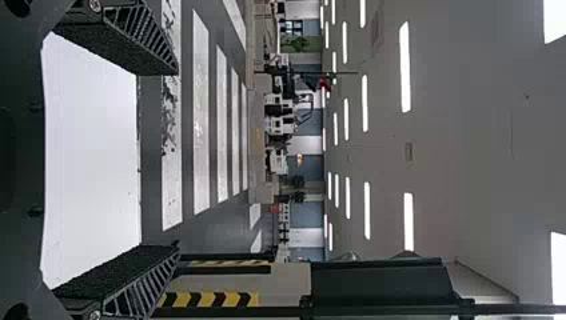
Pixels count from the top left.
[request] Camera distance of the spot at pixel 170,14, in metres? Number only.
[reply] 2.551
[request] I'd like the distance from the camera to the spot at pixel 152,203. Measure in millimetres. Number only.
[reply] 2203
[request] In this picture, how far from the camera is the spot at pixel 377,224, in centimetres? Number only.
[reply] 573.1
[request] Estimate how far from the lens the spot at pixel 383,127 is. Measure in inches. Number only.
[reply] 206.2
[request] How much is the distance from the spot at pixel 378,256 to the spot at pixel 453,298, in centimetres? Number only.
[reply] 441.3
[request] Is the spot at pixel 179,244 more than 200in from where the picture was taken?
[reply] nope
